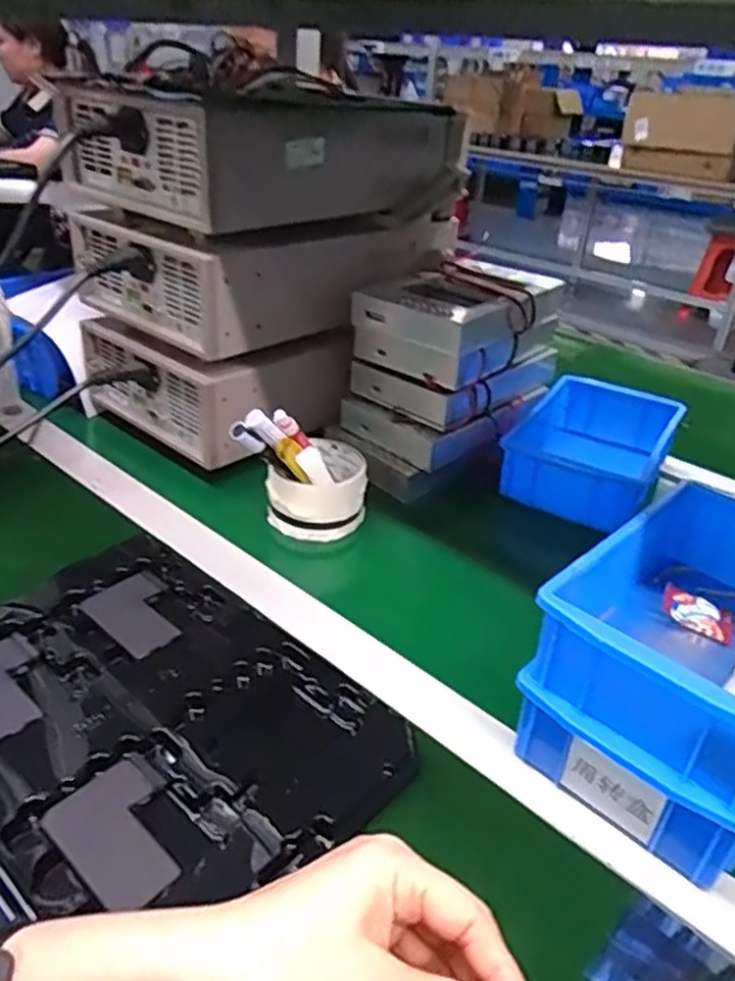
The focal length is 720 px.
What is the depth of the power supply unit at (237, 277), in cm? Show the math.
Edges: (71, 234), (454, 243)
Actual size ≈ 40.1 cm
Size in the image = √((454 - 71)² + (243 - 234)²) = 383 px
Distance from the camera = focal length × actual size / size in the image = 720 × 40.1 / 383 = 75.4 cm
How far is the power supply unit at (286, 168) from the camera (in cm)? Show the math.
Edges: (63, 160), (458, 178)
Actual size ≈ 38.4 cm
Size in the image = √((458 - 63)² + (178 - 160)²) = 395 px
Distance from the camera = focal length × actual size / size in the image = 720 × 38.4 / 395 = 70.0 cm
